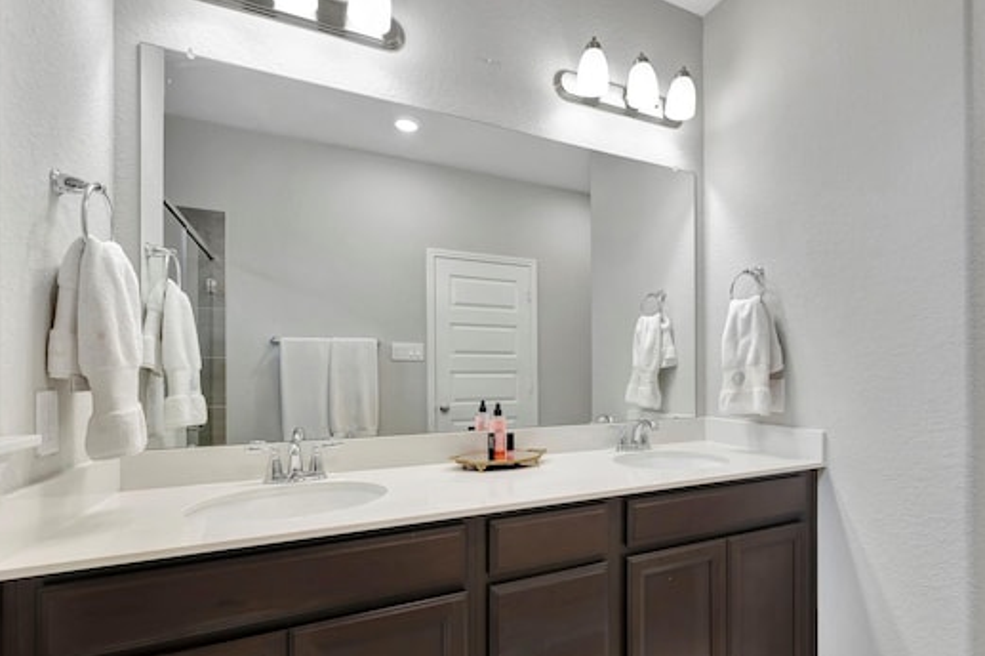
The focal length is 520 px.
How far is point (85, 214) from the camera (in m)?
1.154
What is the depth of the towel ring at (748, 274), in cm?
205.5
